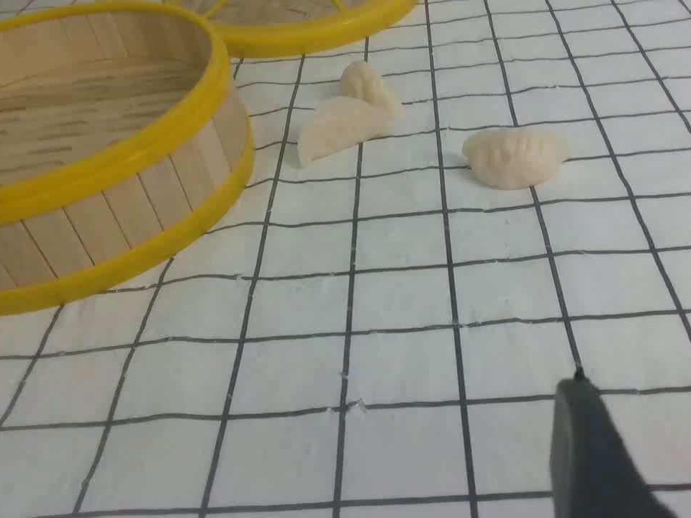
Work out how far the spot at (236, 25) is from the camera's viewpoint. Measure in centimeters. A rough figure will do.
51 centimeters.
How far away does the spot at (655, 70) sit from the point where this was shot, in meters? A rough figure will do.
0.41 meters.
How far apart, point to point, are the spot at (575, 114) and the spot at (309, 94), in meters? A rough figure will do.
0.18 meters.
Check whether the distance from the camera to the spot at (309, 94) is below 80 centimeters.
Yes.
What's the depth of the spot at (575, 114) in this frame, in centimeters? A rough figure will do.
39 centimeters.
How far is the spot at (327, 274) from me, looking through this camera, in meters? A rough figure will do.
0.32 meters.
